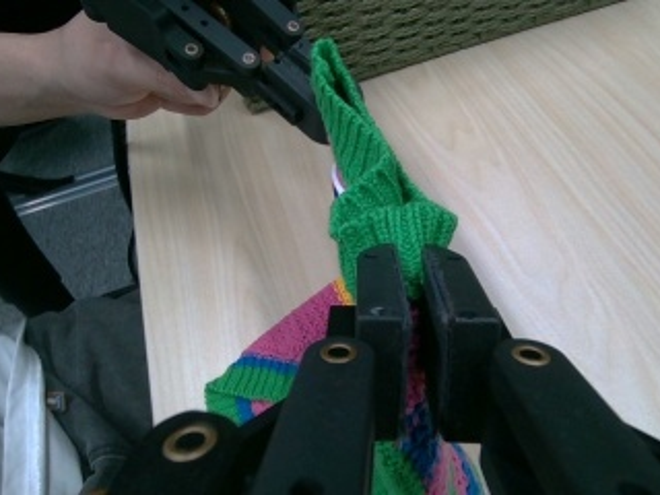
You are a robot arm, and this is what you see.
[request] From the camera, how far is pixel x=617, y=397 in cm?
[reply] 21.5
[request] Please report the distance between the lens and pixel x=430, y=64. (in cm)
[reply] 38.0
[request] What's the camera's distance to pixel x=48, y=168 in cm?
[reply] 131.9
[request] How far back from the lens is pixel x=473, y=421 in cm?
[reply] 7.5
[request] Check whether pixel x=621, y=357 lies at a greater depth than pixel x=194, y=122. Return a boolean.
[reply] False
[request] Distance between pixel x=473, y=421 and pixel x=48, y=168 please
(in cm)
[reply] 150.9
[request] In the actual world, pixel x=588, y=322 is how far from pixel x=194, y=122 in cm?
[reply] 33.3
